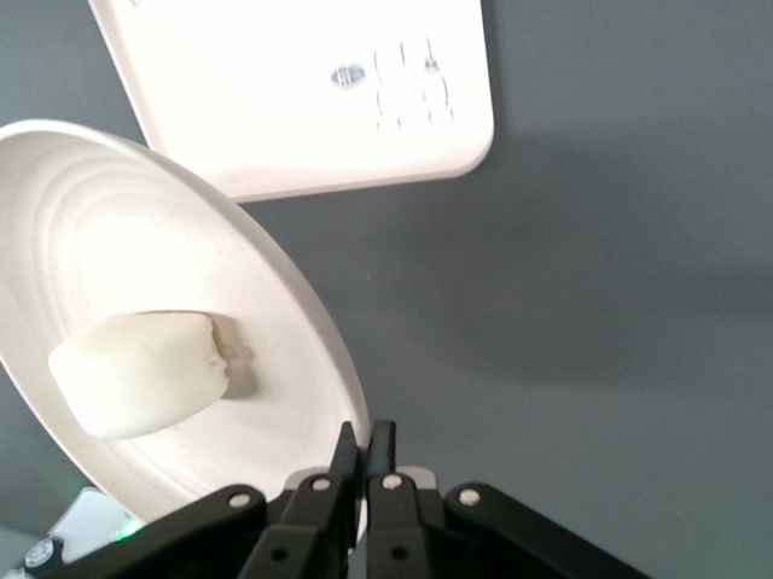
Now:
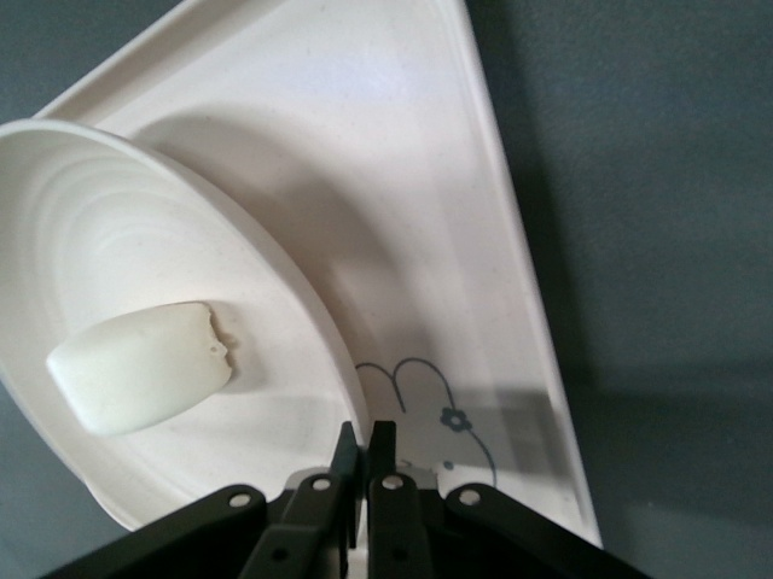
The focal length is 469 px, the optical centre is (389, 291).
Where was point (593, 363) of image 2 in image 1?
[497, 25]
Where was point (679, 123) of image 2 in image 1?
out of view
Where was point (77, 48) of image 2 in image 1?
out of view
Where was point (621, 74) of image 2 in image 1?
out of view
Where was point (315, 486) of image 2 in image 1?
on the gripper
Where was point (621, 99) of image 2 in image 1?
out of view
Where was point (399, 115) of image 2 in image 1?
out of view
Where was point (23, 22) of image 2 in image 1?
out of view
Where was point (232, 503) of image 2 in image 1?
on the gripper
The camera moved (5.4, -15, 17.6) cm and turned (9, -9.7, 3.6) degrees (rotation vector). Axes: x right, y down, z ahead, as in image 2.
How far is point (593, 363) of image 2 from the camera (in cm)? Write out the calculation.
Same point in image 1: (497, 25)
Lens distortion: small
With the camera's turn undone = (497, 25) rotated by (-9, 9.7, -3.6) degrees = (559, 96)
Shift in y = 96 - 363 = -267 px
Pixels from centre = 96 - 291 = -195 px
Depth = (focal length * move down - pixels from centre * move ahead) / shift = (469 * (-15) - (-195) * 17.6) / (-267) = (-7035 - (-3432)) / (-267) = -3603 / (-267) = 13.5 cm
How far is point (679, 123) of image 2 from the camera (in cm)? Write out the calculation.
Same point in image 1: out of view, so can't triangulate
Estimated depth ~ 10.3 cm
